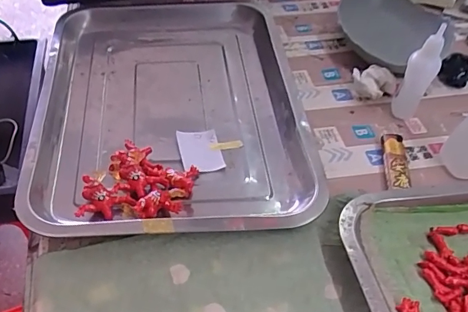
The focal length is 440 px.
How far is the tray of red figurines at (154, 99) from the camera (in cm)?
45.5
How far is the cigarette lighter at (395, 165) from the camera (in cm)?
40.4
